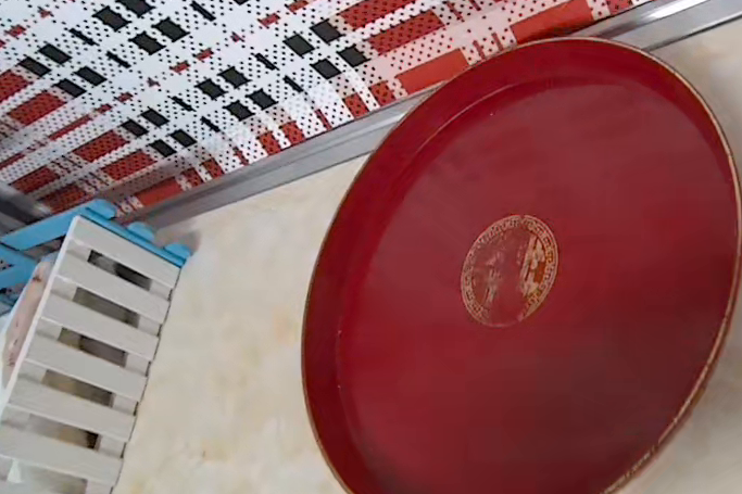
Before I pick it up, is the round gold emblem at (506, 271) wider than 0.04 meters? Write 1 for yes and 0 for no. 1
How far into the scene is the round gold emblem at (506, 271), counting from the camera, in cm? 45.9
